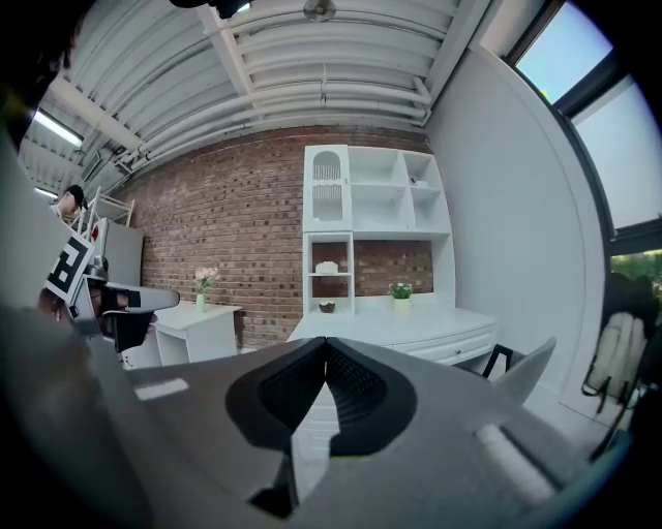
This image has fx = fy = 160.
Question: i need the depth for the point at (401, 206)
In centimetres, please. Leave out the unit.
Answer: 100.8

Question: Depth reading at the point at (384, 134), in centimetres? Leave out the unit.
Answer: 129.6

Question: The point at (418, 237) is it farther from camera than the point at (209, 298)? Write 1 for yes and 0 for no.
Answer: 0

